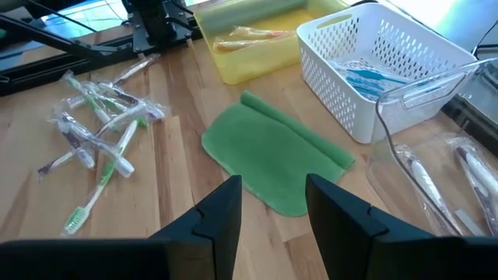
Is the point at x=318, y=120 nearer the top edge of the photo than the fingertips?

yes

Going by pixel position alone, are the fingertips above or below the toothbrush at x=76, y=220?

above

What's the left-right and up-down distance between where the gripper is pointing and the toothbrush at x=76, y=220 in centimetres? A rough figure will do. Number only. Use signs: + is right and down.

(-23, 15)

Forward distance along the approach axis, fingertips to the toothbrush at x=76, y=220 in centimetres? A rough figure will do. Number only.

16

